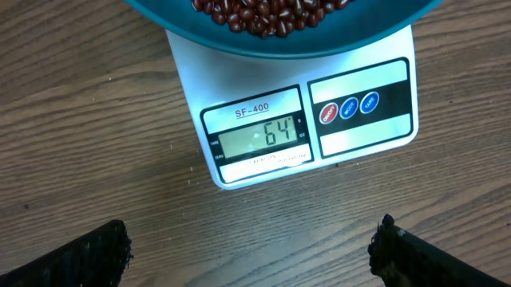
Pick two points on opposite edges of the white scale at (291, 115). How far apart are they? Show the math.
True size ≈ 15.5 cm
Edge pixels: (190, 110), (417, 106)
Size in the image = √((417 − 190)² + (110 − 106)²) = 227 px
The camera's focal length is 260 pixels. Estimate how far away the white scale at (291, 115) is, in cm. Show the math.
Depth = focal length × true size / size in the image = 260 × 15.5 / 227 = 17.8 cm
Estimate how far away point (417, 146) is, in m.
0.202
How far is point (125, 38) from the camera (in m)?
0.181
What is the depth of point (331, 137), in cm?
18.2
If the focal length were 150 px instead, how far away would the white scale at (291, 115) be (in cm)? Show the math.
Depth = focal length × true size / size in the image = 150 × 15.5 / 227 = 10.2 cm
